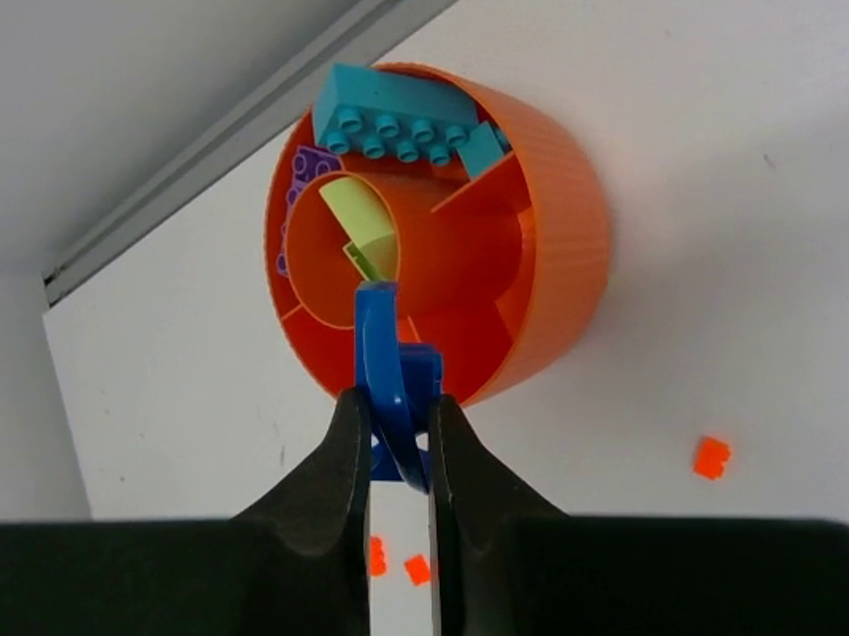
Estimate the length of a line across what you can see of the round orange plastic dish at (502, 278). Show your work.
Actual size ~ 16.4 cm
Opposite edges: (265, 221), (610, 246)
Size in the image = sqrt((610 - 265)**2 + (246 - 221)**2) = 346 px
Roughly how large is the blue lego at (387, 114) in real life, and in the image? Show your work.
Actual size ~ 6.9 cm
Opposite edges: (315, 106), (477, 125)
Size in the image = sqrt((477 - 315)**2 + (125 - 106)**2) = 163 px
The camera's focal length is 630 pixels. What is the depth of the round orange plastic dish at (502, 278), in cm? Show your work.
Depth = focal length * actual size / size in the image = 630 * 16.4 / 346 = 29.9 cm
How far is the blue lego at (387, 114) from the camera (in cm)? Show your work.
Depth = focal length * actual size / size in the image = 630 * 6.9 / 163 = 26.7 cm
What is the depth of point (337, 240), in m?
0.279
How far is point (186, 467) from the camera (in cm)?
54.9
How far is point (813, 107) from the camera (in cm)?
24.3
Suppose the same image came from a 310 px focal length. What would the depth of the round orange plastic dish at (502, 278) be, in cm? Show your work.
Depth = focal length * actual size / size in the image = 310 * 16.4 / 346 = 14.7 cm
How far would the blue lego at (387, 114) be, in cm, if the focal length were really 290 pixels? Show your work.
Depth = focal length * actual size / size in the image = 290 * 6.9 / 163 = 12.3 cm
